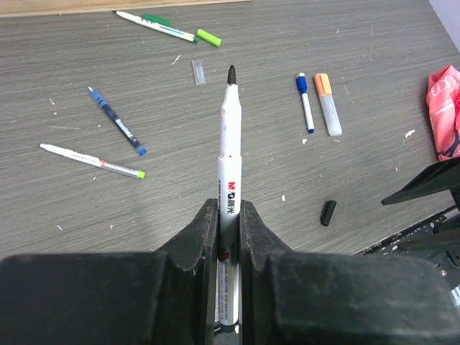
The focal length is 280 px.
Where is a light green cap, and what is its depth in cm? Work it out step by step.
Pixel: (202, 34)
Endpoints: (197, 31), (220, 43)
Size in pixels = √((220 - 197)² + (43 - 31)²) = 26 px
Actual size ≈ 4.3 cm
Depth = focal length × actual size / size in pixels = 280 × 4.3 / 26 = 46.3 cm
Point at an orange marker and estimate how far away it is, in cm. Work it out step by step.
Pixel: (321, 79)
Endpoints: (320, 73), (335, 135)
Size in pixels = √((335 - 320)² + (135 - 73)²) = 64 px
Actual size ≈ 11.4 cm
Depth = focal length × actual size / size in pixels = 280 × 11.4 / 64 = 49.9 cm
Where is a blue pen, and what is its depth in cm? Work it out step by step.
Pixel: (95, 95)
Endpoints: (88, 86), (144, 154)
Size in pixels = √((144 - 88)² + (154 - 86)²) = 88 px
Actual size ≈ 12.1 cm
Depth = focal length × actual size / size in pixels = 280 × 12.1 / 88 = 38.5 cm
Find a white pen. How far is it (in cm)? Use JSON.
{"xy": [228, 163], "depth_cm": 11.4}
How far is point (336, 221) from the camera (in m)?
0.433
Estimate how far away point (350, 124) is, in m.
0.499
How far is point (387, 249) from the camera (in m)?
0.443
